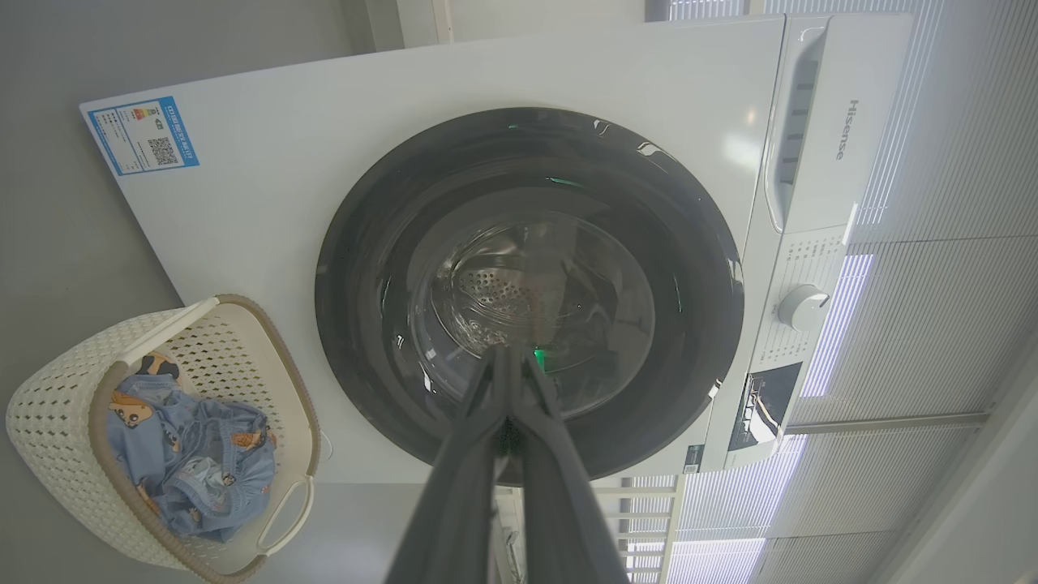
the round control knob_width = 4.6 centimeters
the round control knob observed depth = 42.6 centimeters
